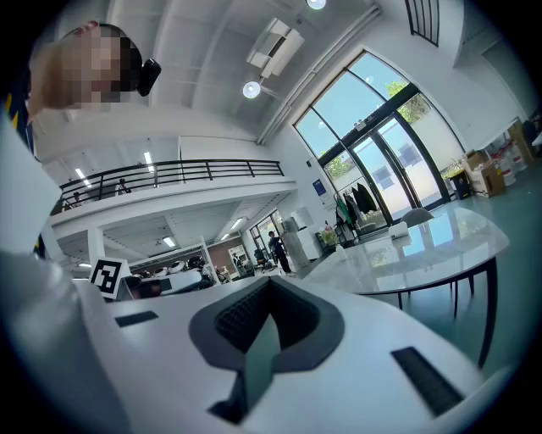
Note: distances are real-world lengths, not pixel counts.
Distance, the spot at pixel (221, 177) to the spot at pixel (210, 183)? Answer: 67 cm
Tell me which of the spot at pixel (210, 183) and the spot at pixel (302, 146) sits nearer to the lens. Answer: The spot at pixel (210, 183)
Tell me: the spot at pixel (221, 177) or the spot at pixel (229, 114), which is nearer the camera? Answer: The spot at pixel (221, 177)
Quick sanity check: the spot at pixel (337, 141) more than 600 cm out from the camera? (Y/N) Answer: N
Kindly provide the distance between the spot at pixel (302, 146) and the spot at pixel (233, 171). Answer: 246 cm
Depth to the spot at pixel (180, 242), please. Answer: 503 cm
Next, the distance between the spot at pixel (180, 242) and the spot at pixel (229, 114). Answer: 572 cm
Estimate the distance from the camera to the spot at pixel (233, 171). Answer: 361 cm
